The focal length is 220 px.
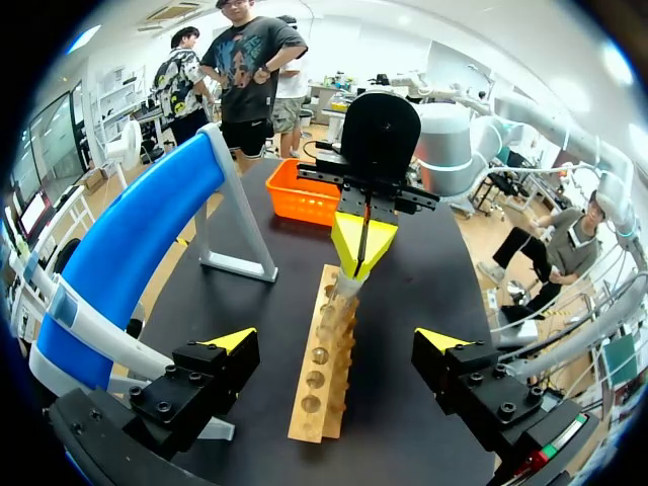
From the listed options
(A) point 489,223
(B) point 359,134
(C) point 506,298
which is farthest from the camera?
(A) point 489,223

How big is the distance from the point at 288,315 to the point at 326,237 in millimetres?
200

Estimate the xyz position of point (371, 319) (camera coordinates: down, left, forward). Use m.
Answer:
(0.117, -0.066, 0.364)

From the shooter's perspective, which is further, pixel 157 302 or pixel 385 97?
pixel 157 302

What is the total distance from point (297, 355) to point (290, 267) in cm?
17.0

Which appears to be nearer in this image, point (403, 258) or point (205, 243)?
point (205, 243)

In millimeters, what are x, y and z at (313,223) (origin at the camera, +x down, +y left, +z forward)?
(-71, 48, 500)

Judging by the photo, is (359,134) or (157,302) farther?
(157,302)

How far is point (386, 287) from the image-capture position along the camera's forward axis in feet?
1.361

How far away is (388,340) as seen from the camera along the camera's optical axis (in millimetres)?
341

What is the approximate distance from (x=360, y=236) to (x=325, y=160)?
0.271 ft

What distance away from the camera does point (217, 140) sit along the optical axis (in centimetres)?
19.4

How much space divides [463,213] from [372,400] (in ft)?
8.104

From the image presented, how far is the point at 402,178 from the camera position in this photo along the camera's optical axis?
188 millimetres

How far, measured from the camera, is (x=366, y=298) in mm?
392

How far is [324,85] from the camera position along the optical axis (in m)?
2.948

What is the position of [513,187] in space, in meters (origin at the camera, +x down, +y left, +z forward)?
(-0.866, -2.373, 1.999)

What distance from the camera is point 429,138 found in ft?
0.920

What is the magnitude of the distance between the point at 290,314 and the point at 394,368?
0.197 m

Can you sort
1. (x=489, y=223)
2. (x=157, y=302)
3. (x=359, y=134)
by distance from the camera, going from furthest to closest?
(x=489, y=223) > (x=157, y=302) > (x=359, y=134)

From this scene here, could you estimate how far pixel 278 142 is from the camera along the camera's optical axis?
2.551 m

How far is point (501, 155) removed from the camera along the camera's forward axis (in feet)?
5.585

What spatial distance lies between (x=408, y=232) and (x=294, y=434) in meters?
0.503
